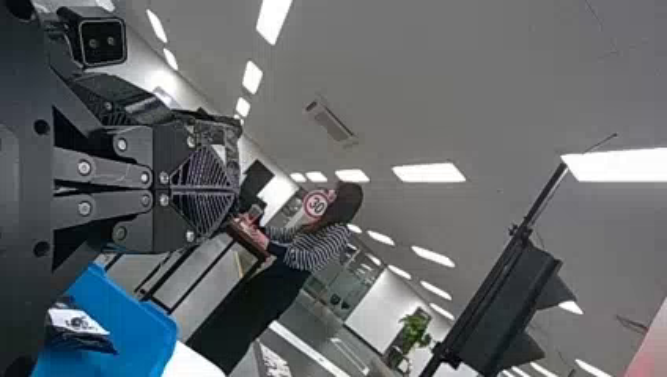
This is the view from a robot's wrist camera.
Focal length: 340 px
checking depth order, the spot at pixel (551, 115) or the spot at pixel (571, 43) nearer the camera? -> spot at pixel (571, 43)
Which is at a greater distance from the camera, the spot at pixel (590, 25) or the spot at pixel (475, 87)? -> spot at pixel (475, 87)
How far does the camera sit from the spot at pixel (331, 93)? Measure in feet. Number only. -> 13.1
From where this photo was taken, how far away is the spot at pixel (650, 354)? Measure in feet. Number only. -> 5.6
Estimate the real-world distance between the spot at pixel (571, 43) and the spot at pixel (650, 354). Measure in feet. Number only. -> 5.4
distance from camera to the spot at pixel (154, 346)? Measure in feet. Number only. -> 1.9
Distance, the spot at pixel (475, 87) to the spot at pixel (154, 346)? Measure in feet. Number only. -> 8.3
